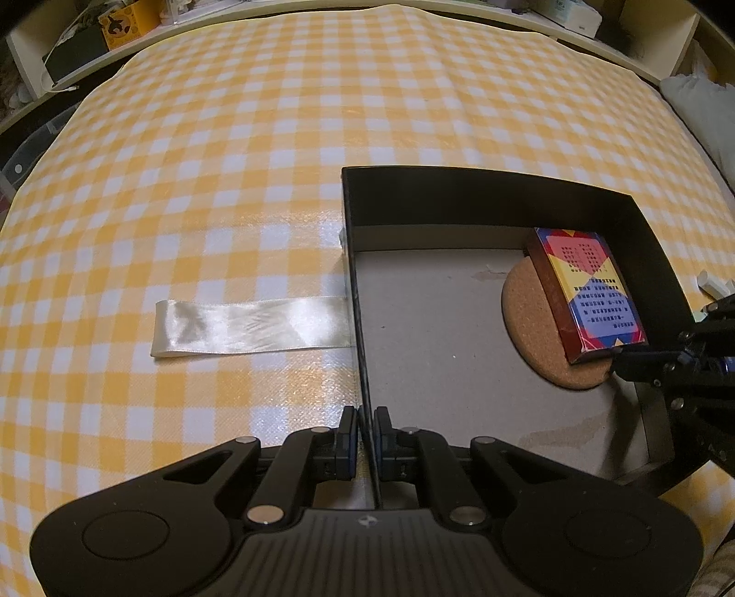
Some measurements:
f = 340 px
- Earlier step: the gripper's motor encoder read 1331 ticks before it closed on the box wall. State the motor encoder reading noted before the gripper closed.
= The motor encoder read 1331 ticks.
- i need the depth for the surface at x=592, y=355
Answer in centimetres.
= 16.7
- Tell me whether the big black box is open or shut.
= open
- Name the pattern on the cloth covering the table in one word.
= gingham
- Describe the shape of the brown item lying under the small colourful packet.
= It is a flat, round disc.
